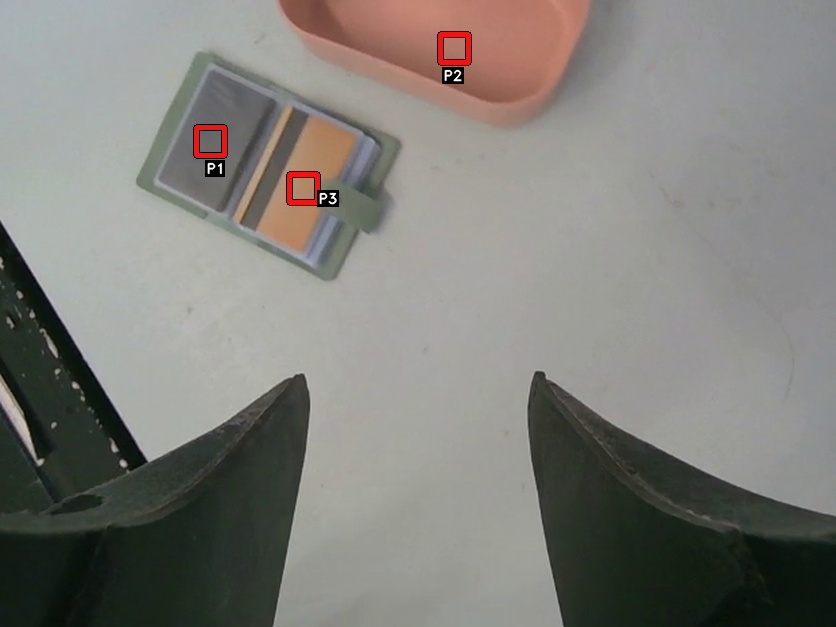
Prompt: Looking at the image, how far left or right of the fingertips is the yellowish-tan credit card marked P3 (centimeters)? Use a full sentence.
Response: The TCP must translate sideways to align with the yellowish-tan credit card marked P3, by 7.7 centimetres to the left.

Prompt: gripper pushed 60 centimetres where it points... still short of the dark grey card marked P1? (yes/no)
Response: No.

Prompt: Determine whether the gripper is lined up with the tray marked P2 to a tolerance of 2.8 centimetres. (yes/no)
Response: No.

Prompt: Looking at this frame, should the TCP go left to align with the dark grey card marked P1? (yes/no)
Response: Yes.

